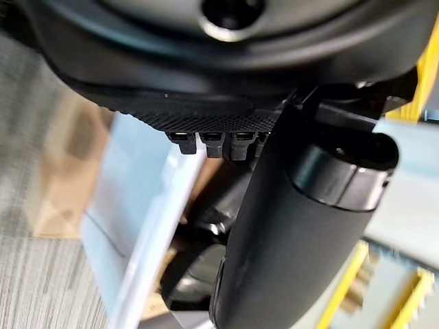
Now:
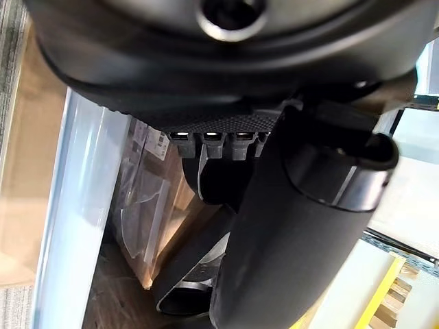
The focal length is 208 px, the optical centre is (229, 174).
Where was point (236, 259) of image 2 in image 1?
on the gripper
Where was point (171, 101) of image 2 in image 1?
on the gripper
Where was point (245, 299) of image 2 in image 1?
on the gripper
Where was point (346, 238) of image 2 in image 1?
on the gripper
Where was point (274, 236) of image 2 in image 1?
on the gripper
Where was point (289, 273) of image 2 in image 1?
on the gripper
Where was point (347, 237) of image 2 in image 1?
on the gripper
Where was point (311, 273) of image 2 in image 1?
on the gripper
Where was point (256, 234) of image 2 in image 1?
on the gripper
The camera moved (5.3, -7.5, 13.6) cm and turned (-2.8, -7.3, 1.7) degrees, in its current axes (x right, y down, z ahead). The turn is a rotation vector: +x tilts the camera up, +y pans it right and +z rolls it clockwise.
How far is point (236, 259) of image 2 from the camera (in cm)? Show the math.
Match in image 1: it moves with the camera, so can't triangulate
Depth by eye ~ 7.7 cm
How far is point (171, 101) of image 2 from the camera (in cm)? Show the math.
Match in image 1: it moves with the camera, so can't triangulate
Depth by eye ~ 5.9 cm
